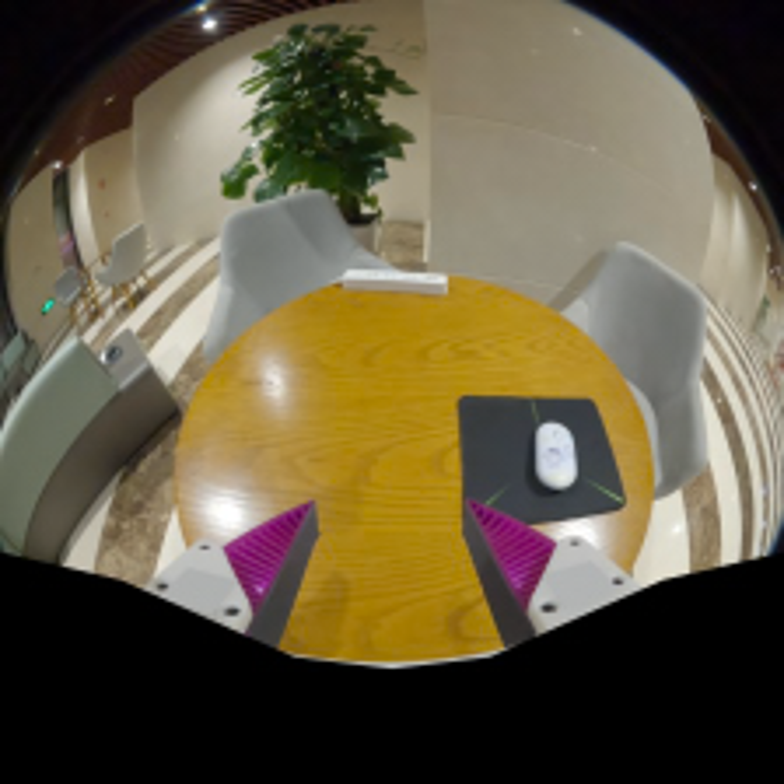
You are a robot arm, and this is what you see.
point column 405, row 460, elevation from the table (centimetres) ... 0
